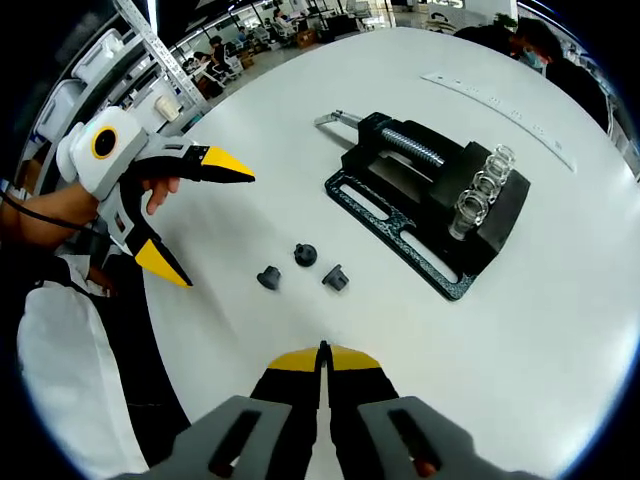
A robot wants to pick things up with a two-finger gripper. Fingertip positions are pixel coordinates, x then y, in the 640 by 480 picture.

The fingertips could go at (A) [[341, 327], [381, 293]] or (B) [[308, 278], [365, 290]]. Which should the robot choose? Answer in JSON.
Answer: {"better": "B", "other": "misses"}

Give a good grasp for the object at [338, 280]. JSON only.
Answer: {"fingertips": [[323, 266], [354, 299]]}

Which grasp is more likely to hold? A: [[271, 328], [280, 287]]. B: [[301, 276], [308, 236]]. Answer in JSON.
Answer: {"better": "B", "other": "misses"}

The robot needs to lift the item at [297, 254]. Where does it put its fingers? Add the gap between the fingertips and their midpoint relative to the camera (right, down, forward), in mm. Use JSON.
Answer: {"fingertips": [[303, 276], [310, 236]], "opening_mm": 36, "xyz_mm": [-13, 6, 173]}

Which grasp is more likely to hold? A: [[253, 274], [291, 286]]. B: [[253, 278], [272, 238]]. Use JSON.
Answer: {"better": "A", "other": "misses"}

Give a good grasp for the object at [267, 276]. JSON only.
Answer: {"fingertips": [[260, 299], [281, 257]]}

